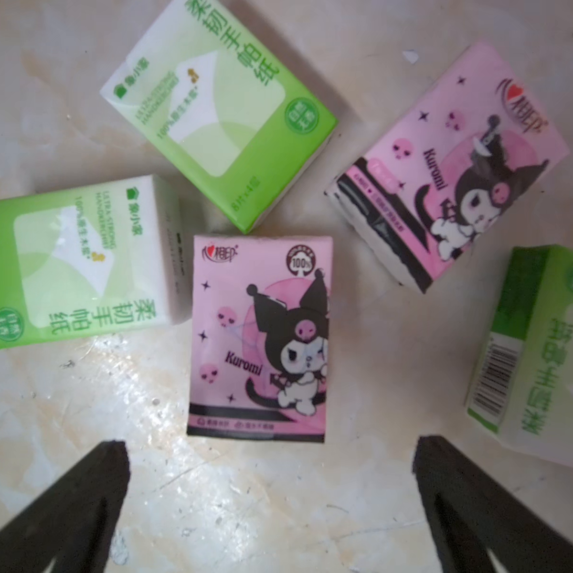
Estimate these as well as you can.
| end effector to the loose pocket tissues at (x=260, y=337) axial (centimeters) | 4 |
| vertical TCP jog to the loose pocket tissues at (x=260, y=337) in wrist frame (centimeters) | 2 up |
